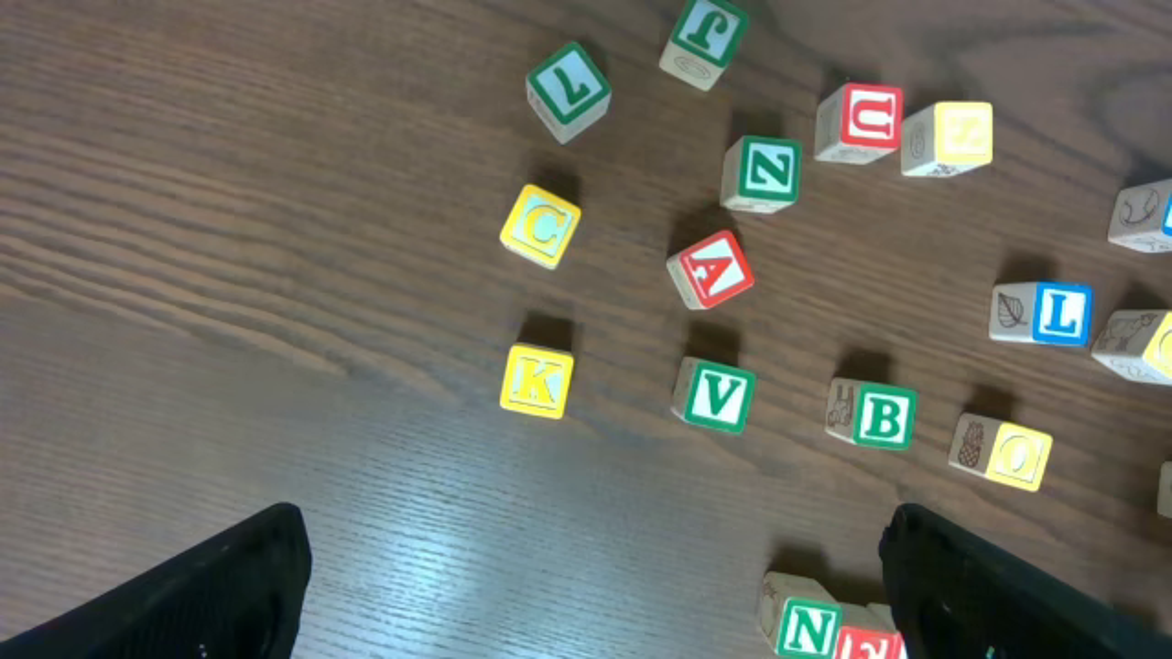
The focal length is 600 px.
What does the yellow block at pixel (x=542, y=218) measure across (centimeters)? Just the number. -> 2.9
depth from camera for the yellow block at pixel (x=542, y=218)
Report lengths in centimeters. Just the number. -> 27.6
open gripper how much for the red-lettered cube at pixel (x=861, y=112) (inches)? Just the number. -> 1.6
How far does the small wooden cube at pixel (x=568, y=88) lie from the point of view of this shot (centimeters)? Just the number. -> 27.6
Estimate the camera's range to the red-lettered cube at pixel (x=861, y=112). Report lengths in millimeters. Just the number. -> 286
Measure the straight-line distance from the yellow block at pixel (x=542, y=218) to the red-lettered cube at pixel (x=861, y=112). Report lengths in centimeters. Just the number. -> 16.2
